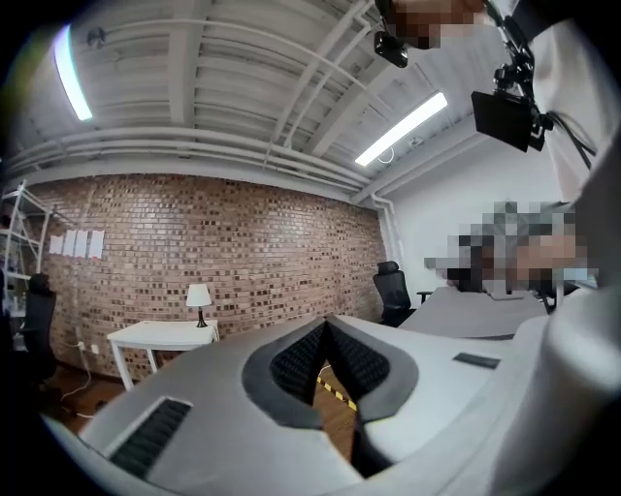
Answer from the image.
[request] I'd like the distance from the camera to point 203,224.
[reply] 129.4 centimetres
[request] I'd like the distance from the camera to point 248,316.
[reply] 133.8 centimetres
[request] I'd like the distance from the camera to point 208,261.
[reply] 125.7 centimetres
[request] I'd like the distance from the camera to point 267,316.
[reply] 143.5 centimetres
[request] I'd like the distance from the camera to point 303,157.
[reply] 158.1 centimetres
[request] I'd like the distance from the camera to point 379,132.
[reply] 162.4 centimetres
